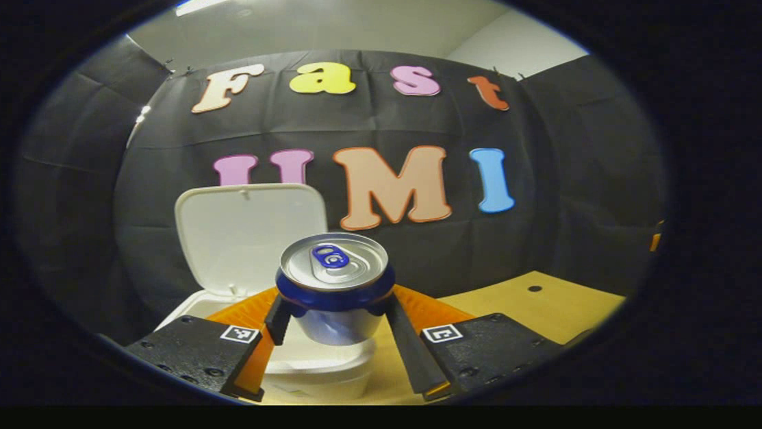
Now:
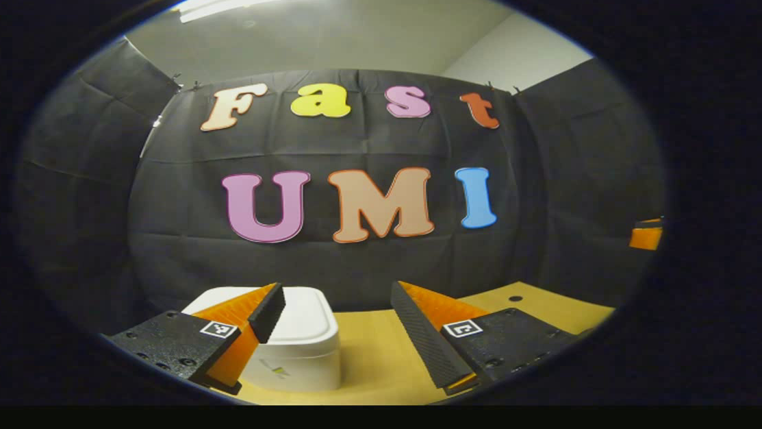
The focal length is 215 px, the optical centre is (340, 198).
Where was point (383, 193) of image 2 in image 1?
[396, 173]
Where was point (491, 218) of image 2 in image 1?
[509, 202]
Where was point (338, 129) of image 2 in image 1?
[342, 105]
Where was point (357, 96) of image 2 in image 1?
[362, 75]
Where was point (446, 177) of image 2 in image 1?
[461, 157]
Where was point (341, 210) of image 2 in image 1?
[350, 192]
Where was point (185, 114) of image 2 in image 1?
[177, 98]
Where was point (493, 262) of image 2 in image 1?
[509, 250]
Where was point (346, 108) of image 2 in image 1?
[351, 85]
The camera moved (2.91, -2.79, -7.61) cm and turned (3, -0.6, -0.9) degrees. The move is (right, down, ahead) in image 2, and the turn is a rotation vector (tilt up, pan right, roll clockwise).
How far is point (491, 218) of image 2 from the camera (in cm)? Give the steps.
Match in image 1: (509, 202)
Lens distortion: too large to triangulate
Estimated depth ≈ 66.4 cm
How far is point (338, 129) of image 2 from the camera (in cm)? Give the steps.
Match in image 1: (342, 105)
Lens distortion: too large to triangulate
Estimated depth ≈ 71.1 cm
